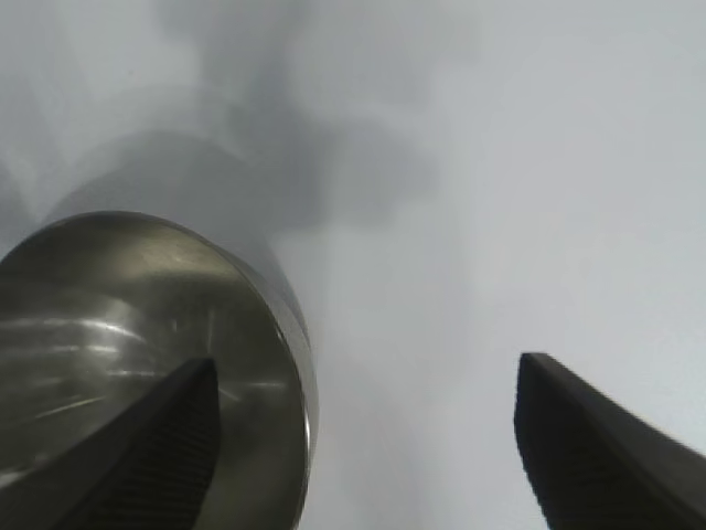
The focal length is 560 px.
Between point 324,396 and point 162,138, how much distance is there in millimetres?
194

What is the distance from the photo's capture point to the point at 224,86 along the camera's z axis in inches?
14.26

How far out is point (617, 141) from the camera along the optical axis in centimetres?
31.4

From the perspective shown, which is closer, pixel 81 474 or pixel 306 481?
pixel 81 474

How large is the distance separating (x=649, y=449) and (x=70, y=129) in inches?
15.61

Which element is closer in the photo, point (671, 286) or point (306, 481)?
point (306, 481)

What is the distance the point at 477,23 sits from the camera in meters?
0.334

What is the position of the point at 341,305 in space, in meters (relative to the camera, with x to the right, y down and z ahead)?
(-0.009, 0.031, 0.337)

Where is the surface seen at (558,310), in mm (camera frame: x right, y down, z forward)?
(111, 32, 313)

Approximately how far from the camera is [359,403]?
1.084 ft

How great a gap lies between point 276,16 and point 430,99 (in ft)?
0.373

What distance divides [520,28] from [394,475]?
0.266m

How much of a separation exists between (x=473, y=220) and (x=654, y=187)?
9.6cm

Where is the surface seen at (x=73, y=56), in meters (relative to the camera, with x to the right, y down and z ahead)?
(-0.192, -0.132, 0.387)

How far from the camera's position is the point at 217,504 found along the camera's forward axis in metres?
0.313

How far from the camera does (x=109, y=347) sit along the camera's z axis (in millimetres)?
338

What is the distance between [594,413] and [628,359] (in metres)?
0.240

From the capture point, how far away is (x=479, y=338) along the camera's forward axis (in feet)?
1.050

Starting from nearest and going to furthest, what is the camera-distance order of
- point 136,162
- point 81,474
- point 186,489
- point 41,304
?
point 81,474, point 186,489, point 41,304, point 136,162

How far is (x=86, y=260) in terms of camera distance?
301 mm

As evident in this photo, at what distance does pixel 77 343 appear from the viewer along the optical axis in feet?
1.063

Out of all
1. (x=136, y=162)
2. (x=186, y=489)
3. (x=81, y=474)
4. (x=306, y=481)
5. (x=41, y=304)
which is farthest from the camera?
(x=136, y=162)
